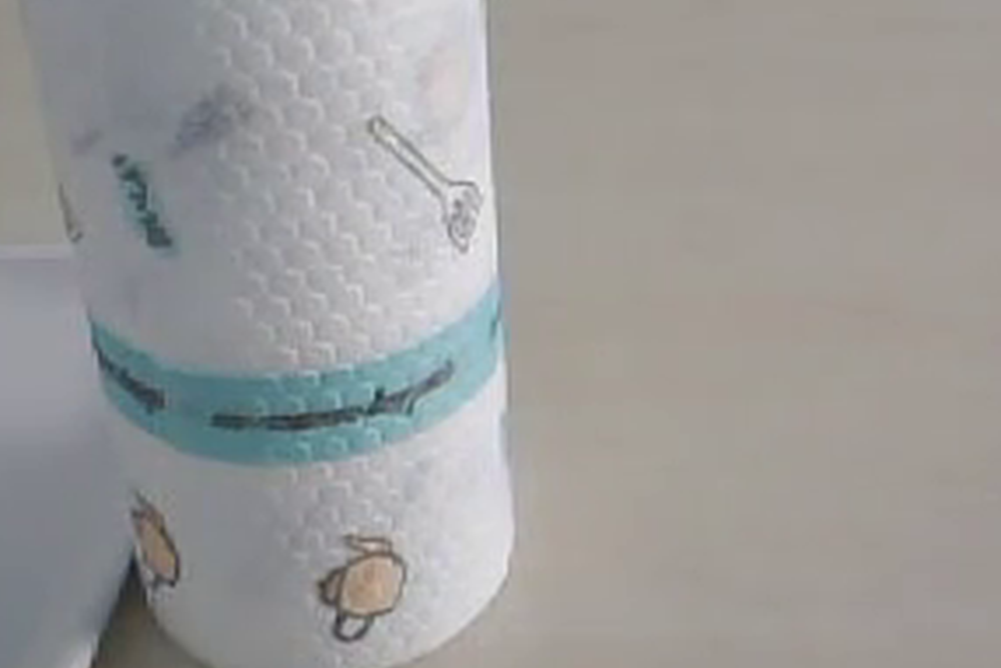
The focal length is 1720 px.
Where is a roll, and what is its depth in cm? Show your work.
Position in the image: (264, 120)
Edges: (59, 144), (488, 117)
Span in the image = sqrt((488 - 59)^2 + (144 - 117)^2) = 430 px
True span: about 7.7 cm
Depth = focal length * true span / span in the image = 1720 * 7.7 / 430 = 30.8 cm
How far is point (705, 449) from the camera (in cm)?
43.5
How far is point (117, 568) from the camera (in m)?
0.391
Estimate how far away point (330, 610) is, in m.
0.359
